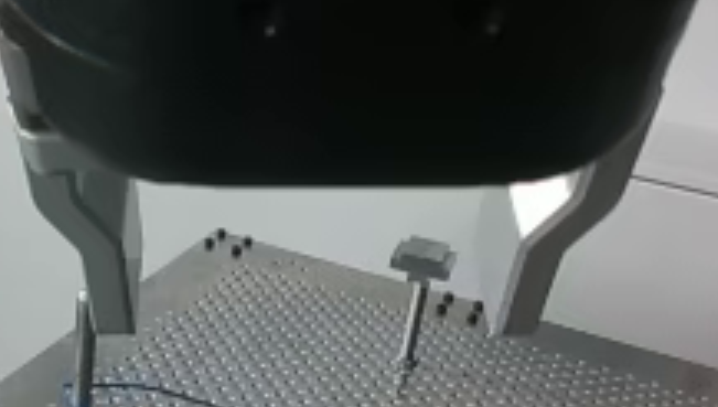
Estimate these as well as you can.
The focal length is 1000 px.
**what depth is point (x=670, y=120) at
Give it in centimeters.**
157.1 cm

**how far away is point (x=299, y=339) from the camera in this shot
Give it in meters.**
0.845 m

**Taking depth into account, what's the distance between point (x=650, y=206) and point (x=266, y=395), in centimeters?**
75.5 cm

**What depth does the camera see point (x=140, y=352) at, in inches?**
30.7 in

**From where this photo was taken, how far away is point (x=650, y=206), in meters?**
1.350 m

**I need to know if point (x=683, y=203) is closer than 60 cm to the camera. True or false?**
false

